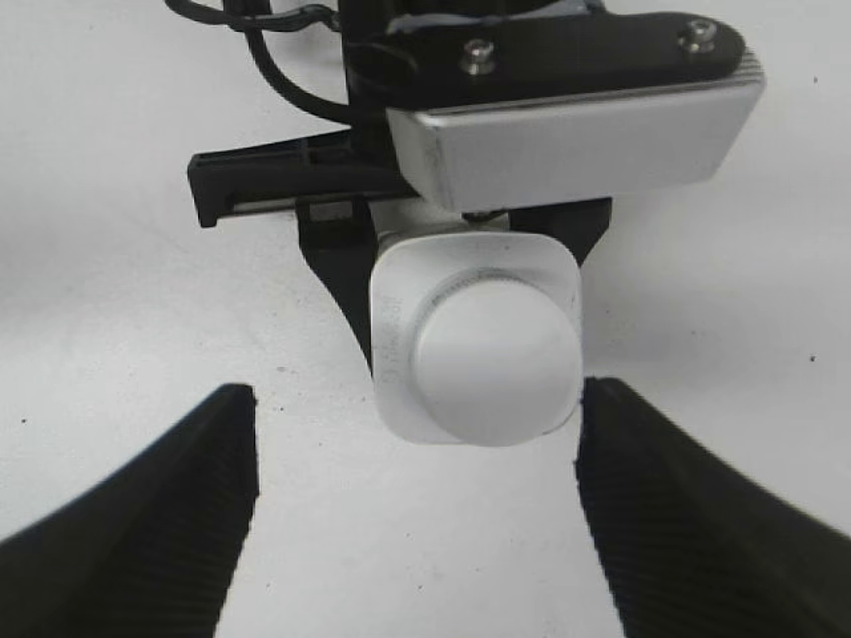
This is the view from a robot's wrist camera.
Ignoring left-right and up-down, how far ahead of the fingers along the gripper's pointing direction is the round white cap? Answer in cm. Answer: Looks like 3.3 cm.
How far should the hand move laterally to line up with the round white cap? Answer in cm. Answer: Maybe 1.8 cm to the right.
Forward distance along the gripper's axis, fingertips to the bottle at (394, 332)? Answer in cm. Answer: It's 5.6 cm.
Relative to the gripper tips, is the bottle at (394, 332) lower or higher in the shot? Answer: The bottle at (394, 332) is higher in the shot.
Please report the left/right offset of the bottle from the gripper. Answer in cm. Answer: Probably 0.7 cm to the left.
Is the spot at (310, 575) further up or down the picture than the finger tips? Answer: In the picture, the spot at (310, 575) appears further down.
